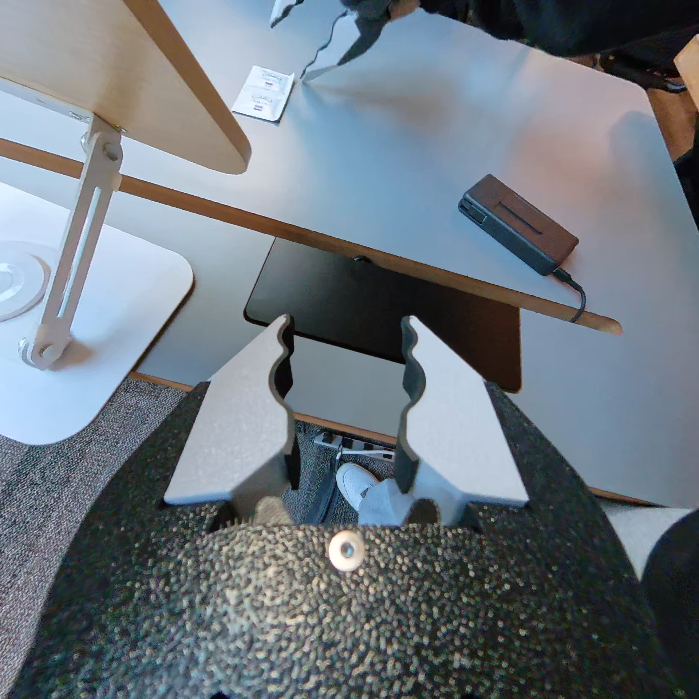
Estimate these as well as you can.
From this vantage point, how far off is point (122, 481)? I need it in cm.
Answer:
6.4
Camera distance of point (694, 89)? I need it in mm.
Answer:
456
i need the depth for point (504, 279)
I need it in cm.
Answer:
30.7
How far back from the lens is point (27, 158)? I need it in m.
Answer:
0.274
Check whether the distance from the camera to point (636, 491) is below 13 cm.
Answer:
No.
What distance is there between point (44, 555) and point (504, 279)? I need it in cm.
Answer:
114.8
